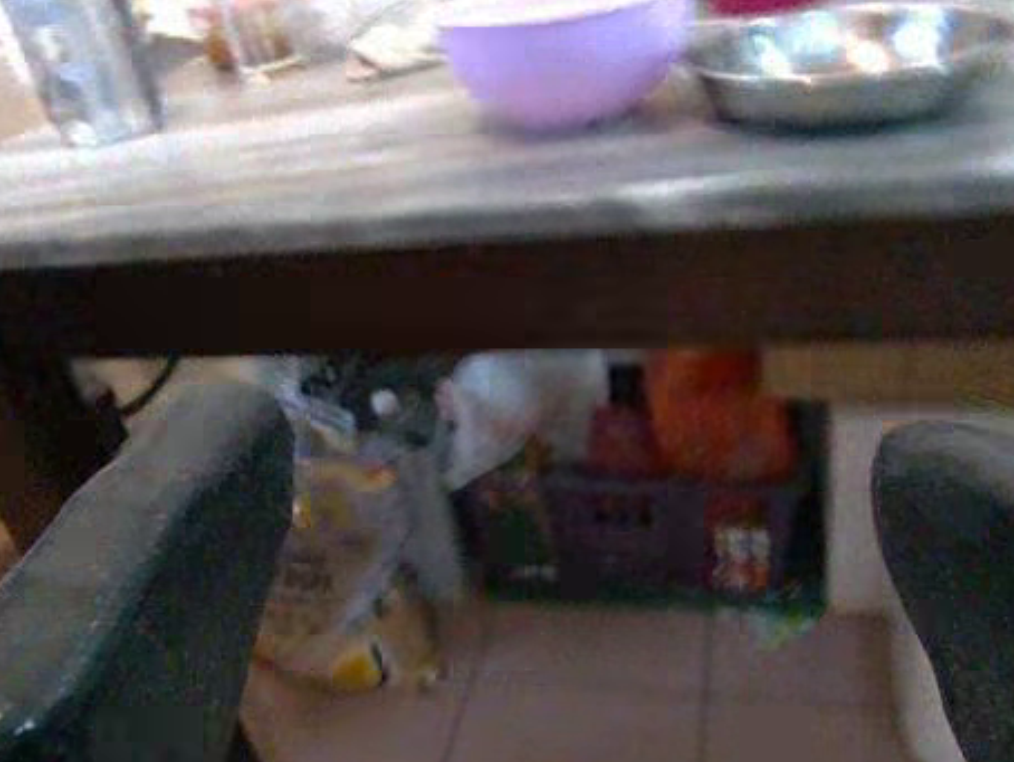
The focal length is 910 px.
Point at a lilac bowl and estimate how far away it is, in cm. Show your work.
Location: (568, 36)
Edge pixels: (451, 71), (691, 29)
Apparent size = sqrt((691 - 451)^2 + (71 - 29)^2) = 244 px
True size ≈ 12.2 cm
Distance from the camera = focal length * true size / apparent size = 910 * 12.2 / 244 = 45.5 cm
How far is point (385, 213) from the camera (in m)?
0.406
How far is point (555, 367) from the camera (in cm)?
114.3
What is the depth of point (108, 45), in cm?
61.5
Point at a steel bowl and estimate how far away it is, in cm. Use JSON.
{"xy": [843, 54], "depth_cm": 47.2}
